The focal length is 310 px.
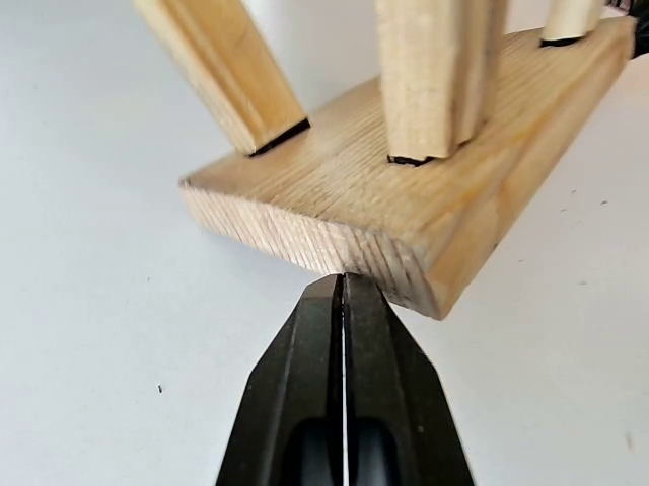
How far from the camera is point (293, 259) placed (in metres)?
0.113

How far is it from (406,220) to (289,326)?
0.043m

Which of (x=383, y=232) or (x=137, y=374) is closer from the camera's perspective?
(x=383, y=232)

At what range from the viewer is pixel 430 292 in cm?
8.4

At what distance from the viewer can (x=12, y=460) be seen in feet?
0.315

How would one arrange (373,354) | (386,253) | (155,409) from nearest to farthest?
(373,354) < (386,253) < (155,409)

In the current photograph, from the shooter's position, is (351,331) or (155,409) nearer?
(351,331)

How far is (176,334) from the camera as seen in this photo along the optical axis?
0.125 m

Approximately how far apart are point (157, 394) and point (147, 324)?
2.9cm

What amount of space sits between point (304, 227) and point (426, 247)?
37mm

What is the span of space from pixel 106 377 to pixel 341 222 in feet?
0.345

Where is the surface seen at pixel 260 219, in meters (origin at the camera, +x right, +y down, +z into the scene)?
(-0.027, -0.016, 0.112)

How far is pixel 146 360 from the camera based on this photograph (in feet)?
0.388

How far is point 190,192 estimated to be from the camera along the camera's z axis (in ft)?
0.454

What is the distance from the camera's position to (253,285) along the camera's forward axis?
139 millimetres

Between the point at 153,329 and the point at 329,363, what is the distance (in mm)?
96

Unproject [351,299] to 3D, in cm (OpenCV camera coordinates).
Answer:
(0.4, 0.9, 7.5)

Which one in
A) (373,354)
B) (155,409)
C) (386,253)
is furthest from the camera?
(155,409)

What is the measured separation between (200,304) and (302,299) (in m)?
0.076

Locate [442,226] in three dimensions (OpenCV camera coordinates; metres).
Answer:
(0.029, -0.010, 0.083)

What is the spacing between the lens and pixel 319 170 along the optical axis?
0.113 m

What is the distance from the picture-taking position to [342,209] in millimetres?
90

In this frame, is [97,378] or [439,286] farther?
[97,378]
